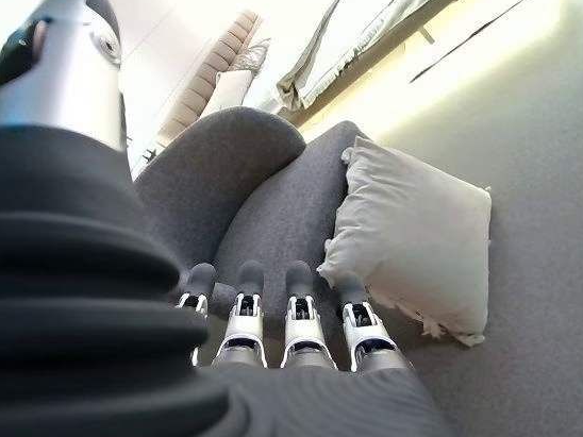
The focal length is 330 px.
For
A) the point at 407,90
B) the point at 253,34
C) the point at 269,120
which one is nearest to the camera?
the point at 269,120

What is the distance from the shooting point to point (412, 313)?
2.581ft

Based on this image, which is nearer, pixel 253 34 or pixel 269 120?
pixel 269 120

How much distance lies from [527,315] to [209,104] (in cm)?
262.5

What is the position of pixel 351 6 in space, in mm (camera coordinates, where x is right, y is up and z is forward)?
(269, 965, 1511)

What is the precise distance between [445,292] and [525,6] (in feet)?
3.589

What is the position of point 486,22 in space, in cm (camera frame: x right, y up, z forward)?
(71.5, 72.6, 127.6)

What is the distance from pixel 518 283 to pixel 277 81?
1.468m

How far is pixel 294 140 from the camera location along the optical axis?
1057 millimetres

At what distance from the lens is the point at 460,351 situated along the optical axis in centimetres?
76.5

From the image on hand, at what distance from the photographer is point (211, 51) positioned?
9.485 ft

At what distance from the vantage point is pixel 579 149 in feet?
2.633

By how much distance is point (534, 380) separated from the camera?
2.130ft

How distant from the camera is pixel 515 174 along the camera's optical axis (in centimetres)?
88.7

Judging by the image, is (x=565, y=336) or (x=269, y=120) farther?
(x=269, y=120)

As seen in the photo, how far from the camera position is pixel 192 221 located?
46.66 inches

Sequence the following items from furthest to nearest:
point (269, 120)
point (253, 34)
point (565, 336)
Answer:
point (253, 34)
point (269, 120)
point (565, 336)

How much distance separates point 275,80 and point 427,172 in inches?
50.15

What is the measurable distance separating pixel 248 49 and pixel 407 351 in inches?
110.71

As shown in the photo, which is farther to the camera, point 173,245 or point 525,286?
point 173,245

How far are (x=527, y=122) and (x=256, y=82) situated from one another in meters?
1.927

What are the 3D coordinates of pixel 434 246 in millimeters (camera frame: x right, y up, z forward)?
(289, -55, 709)

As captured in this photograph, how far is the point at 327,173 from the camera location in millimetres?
855
